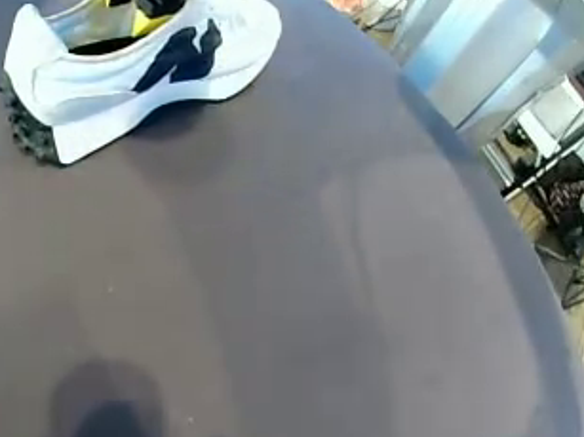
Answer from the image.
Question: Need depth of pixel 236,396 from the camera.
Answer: From the viewpoint of this photo, pixel 236,396 is 23.8 cm away.

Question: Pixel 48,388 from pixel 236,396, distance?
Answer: The distance from pixel 48,388 to pixel 236,396 is 12.2 cm.

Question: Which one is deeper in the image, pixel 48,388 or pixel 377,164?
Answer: Ranking pixel 377,164 and pixel 48,388 by depth, the farther comes out as pixel 377,164.

